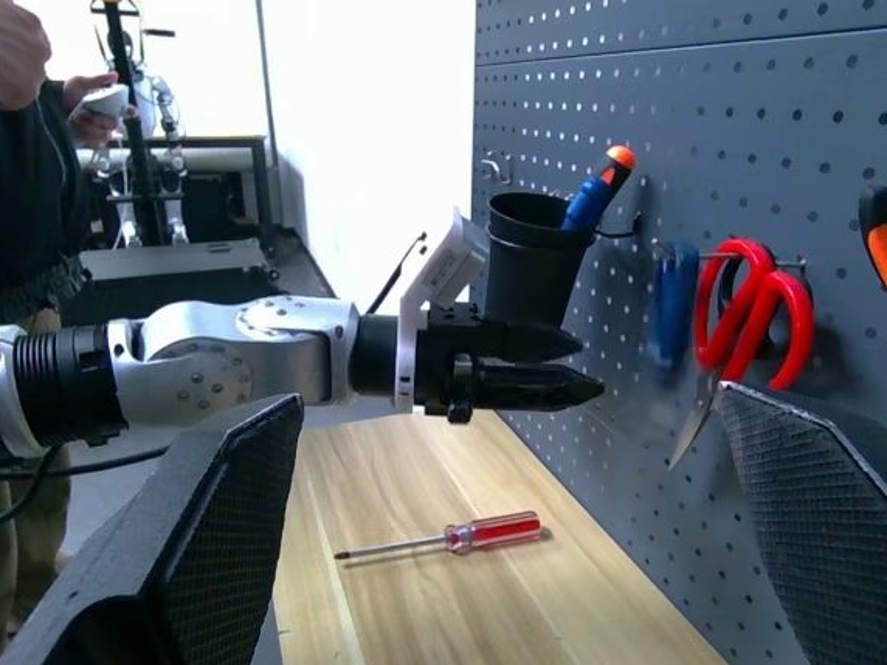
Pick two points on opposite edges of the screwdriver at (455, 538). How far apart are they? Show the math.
Real span ≈ 17.5 cm
Endpoints: (344, 559), (540, 523)
Span in pixels = √((540 - 344)² + (559 - 523)²) = 199 px
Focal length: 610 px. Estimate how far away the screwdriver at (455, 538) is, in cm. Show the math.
Depth = focal length · real span / span in pixels = 610 · 17.5 / 199 = 53.6 cm
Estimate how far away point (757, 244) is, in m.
0.32
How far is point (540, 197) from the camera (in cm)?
47.0
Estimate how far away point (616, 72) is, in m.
0.44
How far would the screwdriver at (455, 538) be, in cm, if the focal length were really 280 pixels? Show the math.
Depth = focal length · real span / span in pixels = 280 · 17.5 / 199 = 24.6 cm
